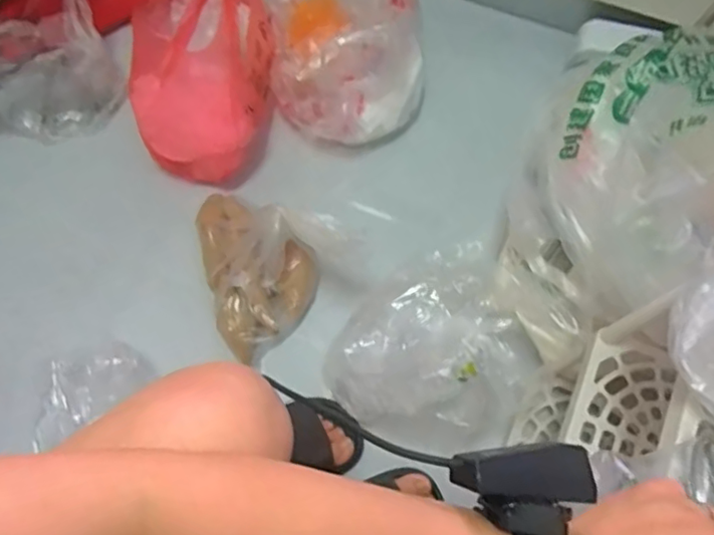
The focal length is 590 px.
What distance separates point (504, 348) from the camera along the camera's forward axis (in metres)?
0.850

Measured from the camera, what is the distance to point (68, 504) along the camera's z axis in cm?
24.1

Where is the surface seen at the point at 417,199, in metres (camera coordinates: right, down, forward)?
(0.111, -0.132, 1.174)

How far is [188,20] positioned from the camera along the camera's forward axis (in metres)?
0.803

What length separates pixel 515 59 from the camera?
1196mm

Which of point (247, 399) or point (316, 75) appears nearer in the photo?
point (247, 399)

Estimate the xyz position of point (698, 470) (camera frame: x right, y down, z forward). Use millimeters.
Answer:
(210, 127, 403)

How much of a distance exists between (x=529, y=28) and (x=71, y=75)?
0.860 meters

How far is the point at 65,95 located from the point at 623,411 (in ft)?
3.040

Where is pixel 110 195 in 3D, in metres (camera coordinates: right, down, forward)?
(-0.449, -0.132, 1.031)

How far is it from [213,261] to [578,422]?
52.5 cm

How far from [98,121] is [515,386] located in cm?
79.6

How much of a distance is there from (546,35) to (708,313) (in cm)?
91.1

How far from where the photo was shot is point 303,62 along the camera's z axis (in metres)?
0.948

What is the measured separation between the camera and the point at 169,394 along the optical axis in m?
0.359

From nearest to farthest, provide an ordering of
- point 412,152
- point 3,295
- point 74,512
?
point 74,512 < point 3,295 < point 412,152

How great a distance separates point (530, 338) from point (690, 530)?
1.660 feet

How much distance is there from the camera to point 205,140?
85.1cm

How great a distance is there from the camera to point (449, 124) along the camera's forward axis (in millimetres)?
1168

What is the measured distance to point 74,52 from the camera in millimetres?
943

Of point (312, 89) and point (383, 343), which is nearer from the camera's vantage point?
point (383, 343)

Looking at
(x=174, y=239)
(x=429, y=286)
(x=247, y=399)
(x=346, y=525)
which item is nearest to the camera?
(x=346, y=525)

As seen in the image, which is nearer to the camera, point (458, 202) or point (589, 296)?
point (589, 296)
